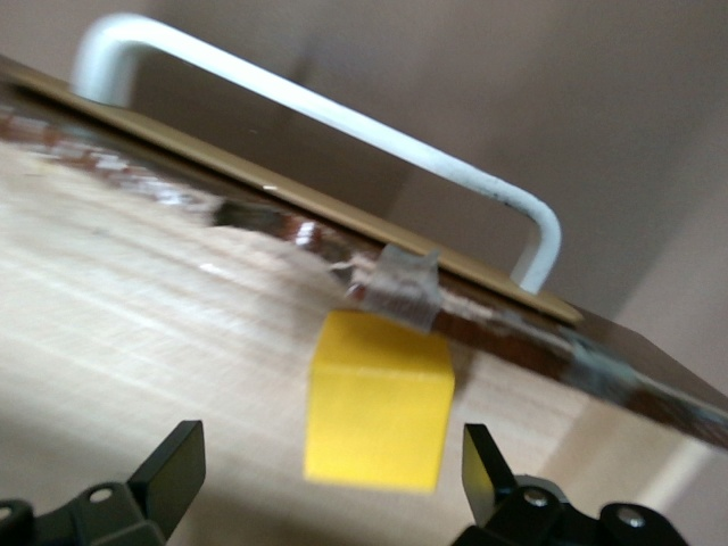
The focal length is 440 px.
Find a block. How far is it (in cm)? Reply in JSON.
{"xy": [382, 380], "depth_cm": 16.7}
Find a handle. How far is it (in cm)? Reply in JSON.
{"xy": [120, 36], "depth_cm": 13.3}
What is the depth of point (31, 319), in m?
0.225
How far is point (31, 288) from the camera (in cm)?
21.9
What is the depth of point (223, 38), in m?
0.258
